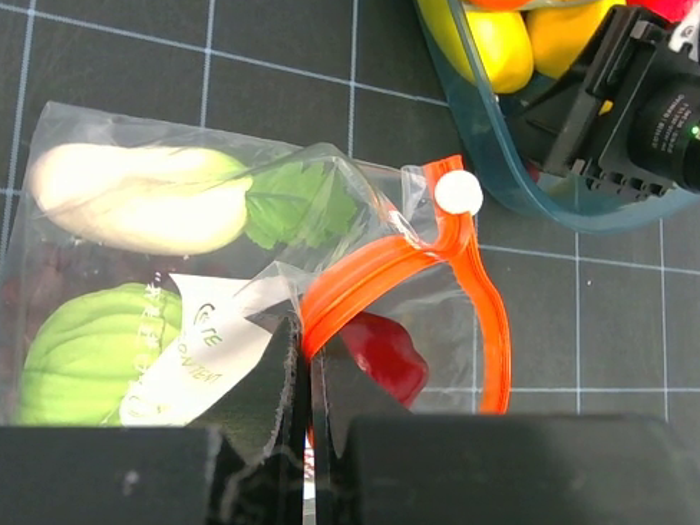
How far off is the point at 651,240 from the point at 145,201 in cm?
45.1

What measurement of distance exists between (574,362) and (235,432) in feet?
1.44

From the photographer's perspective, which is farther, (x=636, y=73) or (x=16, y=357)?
(x=636, y=73)

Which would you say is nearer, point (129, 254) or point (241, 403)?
point (241, 403)

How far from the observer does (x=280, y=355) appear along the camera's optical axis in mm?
117

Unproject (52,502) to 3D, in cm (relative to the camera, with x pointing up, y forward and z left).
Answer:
(-1.3, 3.0, 1.7)

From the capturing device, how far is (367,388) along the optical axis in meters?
0.10

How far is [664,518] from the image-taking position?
0.03 m

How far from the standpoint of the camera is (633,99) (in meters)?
0.32

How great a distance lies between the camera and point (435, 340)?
41.1cm

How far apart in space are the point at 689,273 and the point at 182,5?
1.620 ft

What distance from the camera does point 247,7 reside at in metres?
0.38

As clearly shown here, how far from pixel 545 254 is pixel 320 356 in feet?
1.26

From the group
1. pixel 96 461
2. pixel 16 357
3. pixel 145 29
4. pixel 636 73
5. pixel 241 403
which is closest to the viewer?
pixel 96 461

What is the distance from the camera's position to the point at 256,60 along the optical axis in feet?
1.23

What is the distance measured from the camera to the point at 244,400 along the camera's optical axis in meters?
0.09

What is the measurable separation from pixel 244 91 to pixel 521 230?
0.789 ft

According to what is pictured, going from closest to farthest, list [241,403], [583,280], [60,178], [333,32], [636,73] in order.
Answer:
[241,403]
[60,178]
[636,73]
[333,32]
[583,280]

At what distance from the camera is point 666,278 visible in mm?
524

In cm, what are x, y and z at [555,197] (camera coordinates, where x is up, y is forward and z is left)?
(4.4, 38.8, -13.9)

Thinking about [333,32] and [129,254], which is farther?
[333,32]

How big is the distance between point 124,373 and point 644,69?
30.2cm

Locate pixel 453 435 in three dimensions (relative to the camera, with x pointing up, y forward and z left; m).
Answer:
(-0.010, 0.034, -0.006)
